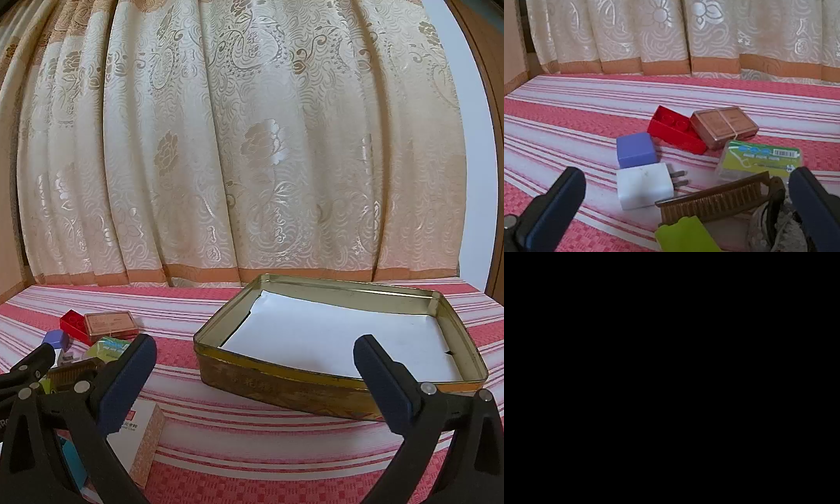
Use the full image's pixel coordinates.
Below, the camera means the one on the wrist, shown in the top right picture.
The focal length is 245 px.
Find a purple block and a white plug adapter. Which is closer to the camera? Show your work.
Purple block: at (636, 150), depth ≈ 23.8 cm
White plug adapter: at (645, 185), depth ≈ 19.5 cm
Compare the depths: 19.5 < 23.8
Closer to the camera: white plug adapter
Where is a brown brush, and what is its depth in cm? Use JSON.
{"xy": [717, 200], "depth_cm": 17.5}
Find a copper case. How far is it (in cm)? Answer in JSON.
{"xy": [724, 125], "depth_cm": 25.3}
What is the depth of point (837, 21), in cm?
35.5
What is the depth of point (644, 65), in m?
0.473
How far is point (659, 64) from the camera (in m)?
0.466
